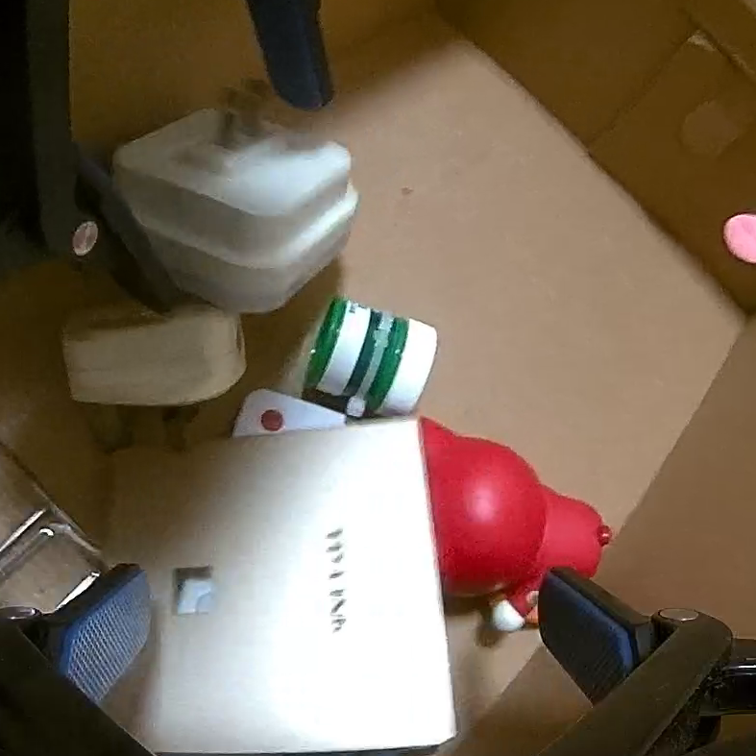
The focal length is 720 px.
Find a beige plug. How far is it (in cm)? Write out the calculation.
Position in the image: (156, 355)
Endpoints: (62, 355), (245, 355)
Size in the image = 245 - 62 = 183 px
Physical size ≈ 5.0 cm
Distance from the camera = focal length * physical size / size in the image = 720 * 5.0 / 183 = 19.7 cm
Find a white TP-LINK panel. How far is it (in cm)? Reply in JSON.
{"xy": [300, 586], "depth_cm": 17.3}
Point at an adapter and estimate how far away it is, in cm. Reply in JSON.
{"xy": [232, 221], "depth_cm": 16.9}
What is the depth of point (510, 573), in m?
0.193
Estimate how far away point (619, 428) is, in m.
0.255
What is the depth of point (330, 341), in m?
0.206
